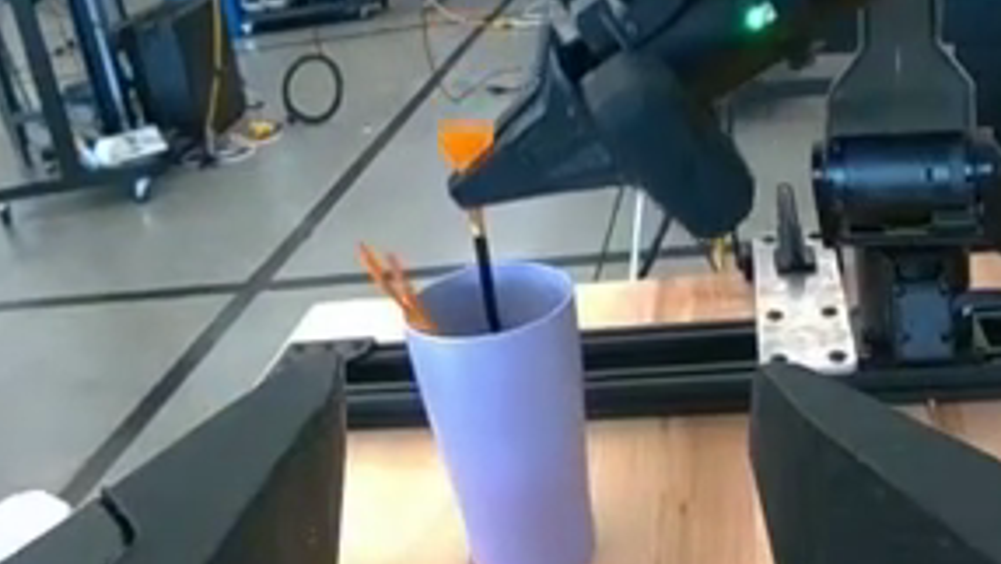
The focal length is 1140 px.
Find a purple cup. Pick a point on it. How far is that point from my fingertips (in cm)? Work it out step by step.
Where the fingertips would meet: pixel (552, 405), depth ≈ 11.0 cm
Purple cup: pixel (495, 376), depth ≈ 46.7 cm
Ahead = object depth − fingertip depth = 46.7 − 11.0 = 35.7 cm
Right of the fingertips ≈ 0.9 cm
Down from the fingertips ≈ 5.1 cm
Straight-line distance = √(ahead² + right² + down²) = √(35.7² + 0.9² + 5.1²) = 36.1 cm
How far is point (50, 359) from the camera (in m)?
2.985
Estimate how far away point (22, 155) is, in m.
4.446
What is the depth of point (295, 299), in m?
3.077
